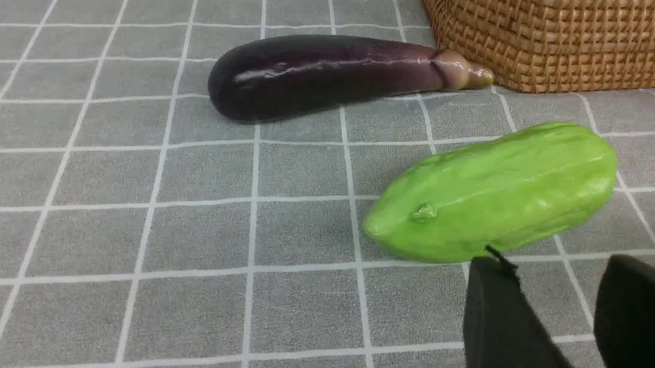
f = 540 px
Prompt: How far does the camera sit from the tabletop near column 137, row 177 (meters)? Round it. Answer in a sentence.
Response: The depth of the tabletop near column 137, row 177 is 0.27 m.

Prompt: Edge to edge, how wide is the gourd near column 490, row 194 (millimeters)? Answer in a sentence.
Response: The gourd near column 490, row 194 measures 48 mm across.

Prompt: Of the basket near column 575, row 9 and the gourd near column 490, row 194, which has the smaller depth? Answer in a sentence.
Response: Looking at the basket near column 575, row 9 and the gourd near column 490, row 194, what sits nearer the lens is the gourd.

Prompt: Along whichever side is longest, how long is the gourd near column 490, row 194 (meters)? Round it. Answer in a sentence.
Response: Lengthwise, the gourd near column 490, row 194 comes in at around 0.12 m.

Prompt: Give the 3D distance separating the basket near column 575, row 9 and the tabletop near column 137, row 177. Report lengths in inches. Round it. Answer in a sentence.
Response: The 3D distance between the basket near column 575, row 9 and the tabletop near column 137, row 177 comes to 10 in.

